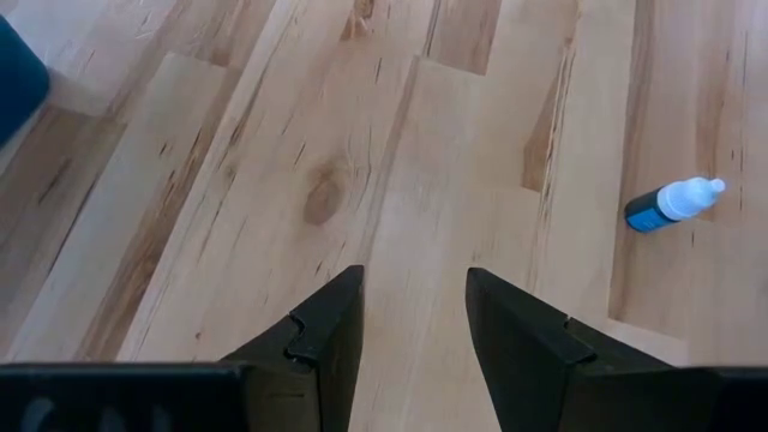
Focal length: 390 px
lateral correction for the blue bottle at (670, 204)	right
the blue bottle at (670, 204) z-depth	18 centimetres
